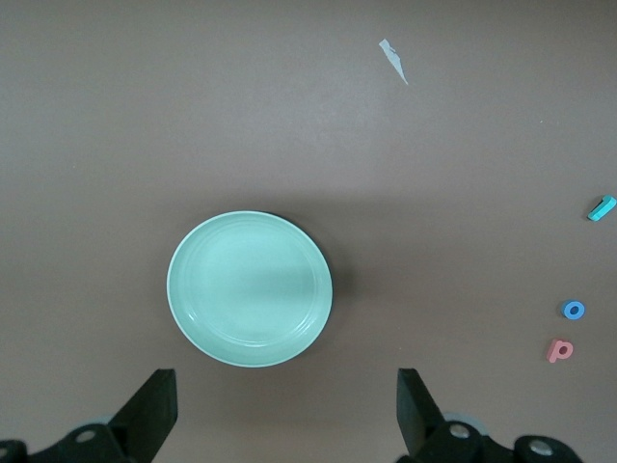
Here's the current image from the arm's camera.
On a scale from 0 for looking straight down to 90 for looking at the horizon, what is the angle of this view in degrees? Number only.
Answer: 12
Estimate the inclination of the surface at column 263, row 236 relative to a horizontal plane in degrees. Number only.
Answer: 4
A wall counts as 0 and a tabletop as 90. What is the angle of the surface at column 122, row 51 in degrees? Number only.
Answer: 90
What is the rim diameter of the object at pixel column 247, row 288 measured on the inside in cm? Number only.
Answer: 18.7
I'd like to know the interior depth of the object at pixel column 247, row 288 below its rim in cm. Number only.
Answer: 2.1
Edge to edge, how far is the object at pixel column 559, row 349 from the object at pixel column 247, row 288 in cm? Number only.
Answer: 29.2
